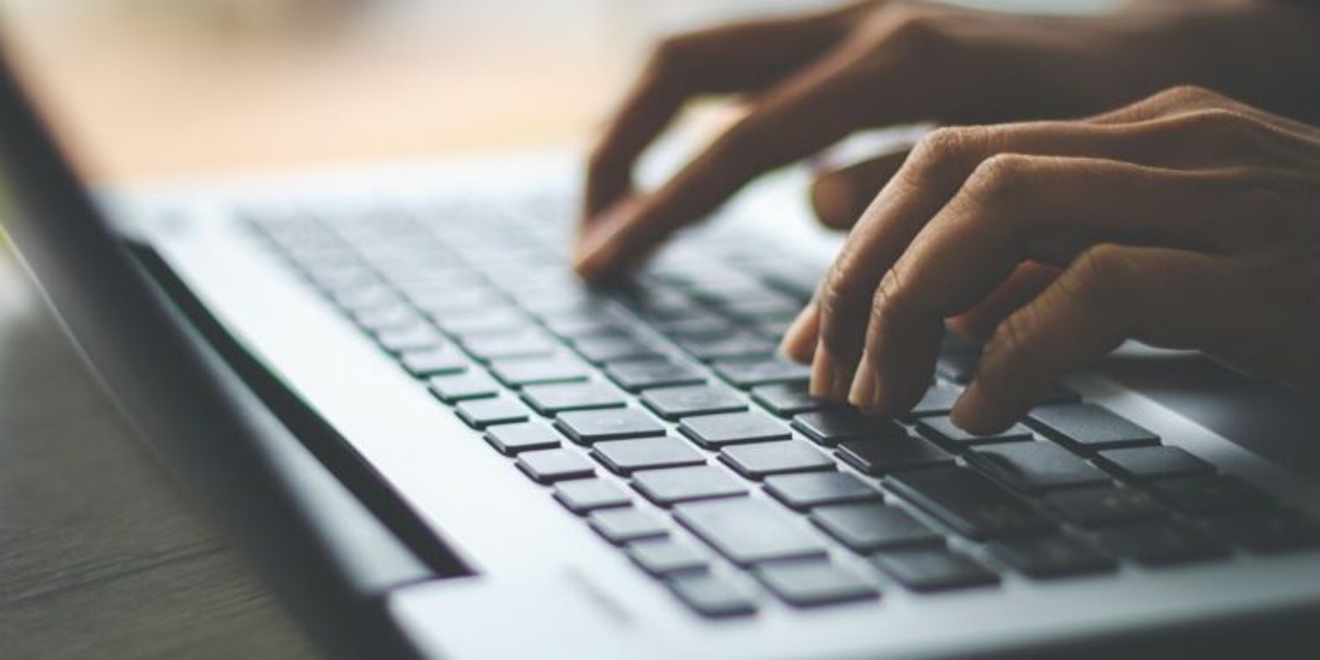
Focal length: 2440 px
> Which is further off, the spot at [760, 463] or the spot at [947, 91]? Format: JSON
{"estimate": "spot at [947, 91]"}
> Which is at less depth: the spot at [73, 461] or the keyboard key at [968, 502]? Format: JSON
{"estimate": "keyboard key at [968, 502]"}
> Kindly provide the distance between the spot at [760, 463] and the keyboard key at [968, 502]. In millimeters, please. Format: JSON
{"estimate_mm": 34}
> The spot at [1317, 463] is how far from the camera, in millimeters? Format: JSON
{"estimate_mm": 365}
